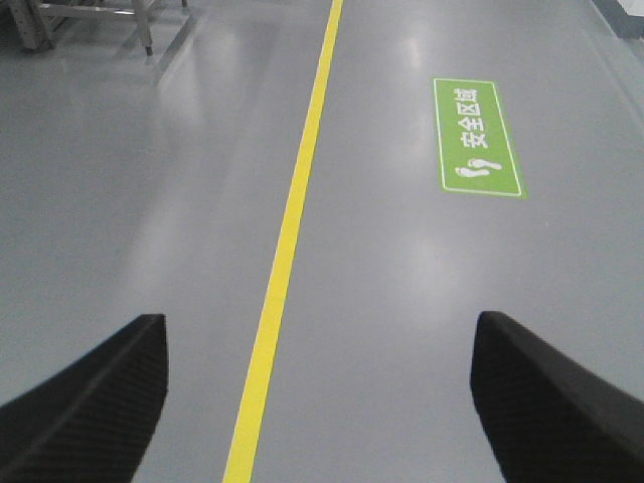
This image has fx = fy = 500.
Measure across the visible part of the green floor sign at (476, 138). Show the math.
Real size ≈ 28.0 cm
Endpoints: (439, 141), (508, 136)
Size in the image = √((508 - 439)² + (141 - 136)²) = 69 px
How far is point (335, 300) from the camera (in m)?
1.374
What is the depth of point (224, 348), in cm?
125.7
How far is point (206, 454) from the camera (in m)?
1.078
